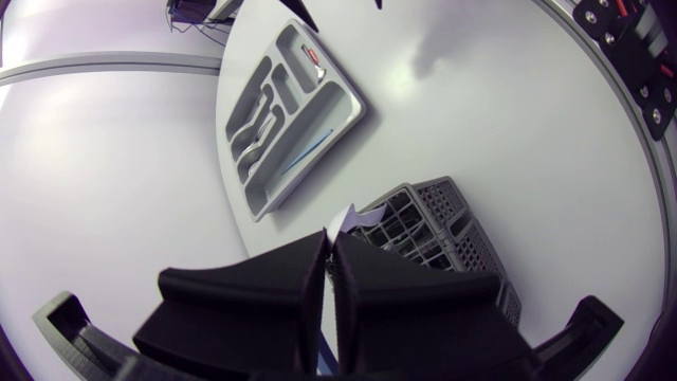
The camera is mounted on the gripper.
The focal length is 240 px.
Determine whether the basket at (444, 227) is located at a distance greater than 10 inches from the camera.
no
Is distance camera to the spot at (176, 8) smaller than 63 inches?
yes
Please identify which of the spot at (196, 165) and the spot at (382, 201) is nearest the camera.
the spot at (382, 201)
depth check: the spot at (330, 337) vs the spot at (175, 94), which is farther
the spot at (175, 94)
